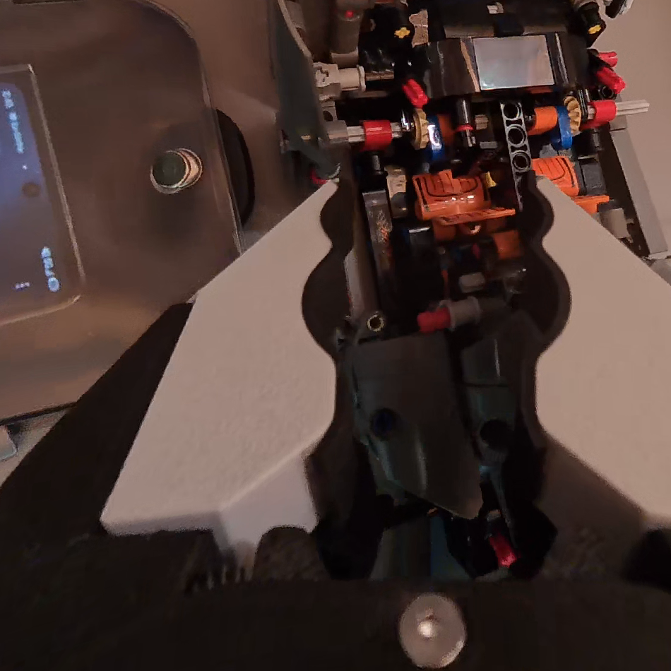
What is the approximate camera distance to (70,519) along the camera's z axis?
0.236ft

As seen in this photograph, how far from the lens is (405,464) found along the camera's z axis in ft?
0.480

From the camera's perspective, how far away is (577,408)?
0.072 meters

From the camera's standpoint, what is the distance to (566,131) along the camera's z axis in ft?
0.509

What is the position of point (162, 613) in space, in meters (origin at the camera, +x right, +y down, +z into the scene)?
(-0.014, 0.023, 0.059)

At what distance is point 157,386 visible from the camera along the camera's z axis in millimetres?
85

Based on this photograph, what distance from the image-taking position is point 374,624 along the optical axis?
0.181ft

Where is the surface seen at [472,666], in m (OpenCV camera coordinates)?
(0.012, 0.027, 0.052)

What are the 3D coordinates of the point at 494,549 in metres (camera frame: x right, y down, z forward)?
(0.041, 0.052, 0.148)

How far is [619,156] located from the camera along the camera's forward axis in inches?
6.34

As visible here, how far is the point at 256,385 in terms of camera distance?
0.083m

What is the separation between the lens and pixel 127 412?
82 mm
